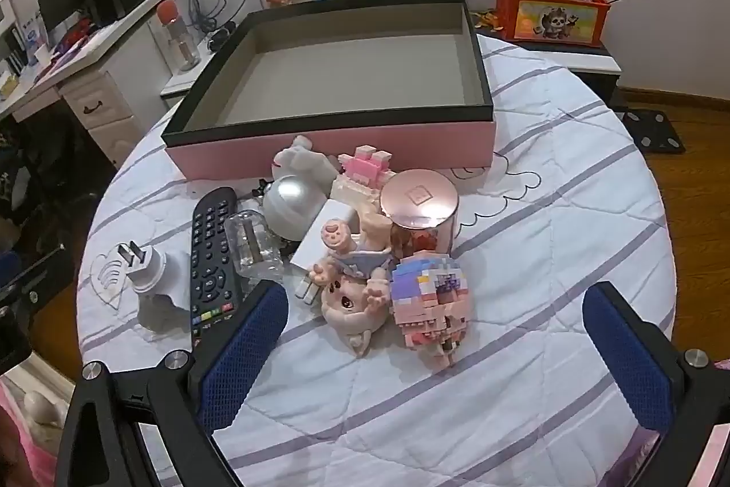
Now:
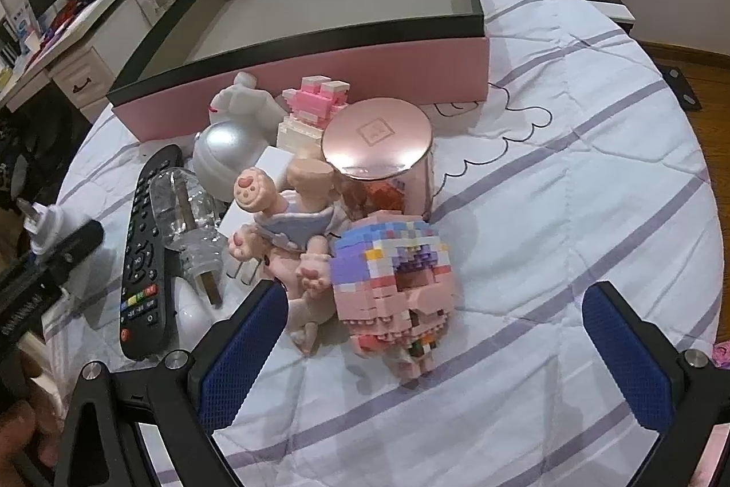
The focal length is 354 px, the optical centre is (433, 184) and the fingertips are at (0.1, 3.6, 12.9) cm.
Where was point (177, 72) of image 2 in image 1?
[236, 127]
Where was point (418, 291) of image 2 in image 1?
[450, 304]
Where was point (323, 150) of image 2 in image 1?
[381, 207]
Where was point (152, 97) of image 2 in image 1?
[207, 145]
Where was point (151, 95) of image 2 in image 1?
[206, 143]
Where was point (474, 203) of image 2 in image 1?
[483, 245]
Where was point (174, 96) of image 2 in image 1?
[230, 147]
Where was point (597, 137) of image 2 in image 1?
[575, 195]
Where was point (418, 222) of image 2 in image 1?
[448, 258]
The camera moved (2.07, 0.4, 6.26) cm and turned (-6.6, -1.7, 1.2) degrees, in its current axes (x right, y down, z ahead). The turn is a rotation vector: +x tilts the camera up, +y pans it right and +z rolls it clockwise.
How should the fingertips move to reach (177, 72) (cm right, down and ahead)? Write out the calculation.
Same point in image 1: (236, 127)
Lens distortion: too large to triangulate
Estimated depth ~ 17.2 cm
Right of the camera ~ -16.2 cm
Down from the camera ~ -7.1 cm
From the fingertips = (right, down, depth) - fingertips = (-16.2, -7.1, 17.2) - (0.1, 3.6, 12.9) = (-16.3, -10.7, 4.3) cm
Between the fingers? no
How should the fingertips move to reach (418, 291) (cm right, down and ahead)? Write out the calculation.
Same point in image 1: (450, 304)
Lens distortion: small
With the camera's turn undone = (450, 304) rotated by (6.6, 1.7, -1.2) degrees = (462, 260)
Parallax in x = 462 - 418 = 44 px
Pixels from centre = 462 - 433 = 29 px
Depth = (focal length * move right - pixels from centre * move ahead) / parallax = (354 * 2.07 - 29 * 6.26) / 44 = (732.78 - 181.54) / 44 = 551.24 / 44 = 12.5 cm
Right of the camera = (x - centre x) * depth / focal length = (418 - 433) * 12.5 / 354 = -0.5 cm
Down from the camera = (y - centre y) * depth / focal length = (291 - 184) * 12.5 / 354 = 3.8 cm
From the fingertips = (right, down, depth) - fingertips = (-0.5, 3.8, 12.5) - (0.1, 3.6, 12.9) = (-0.6, 0.2, -0.4) cm
Between the fingers? yes
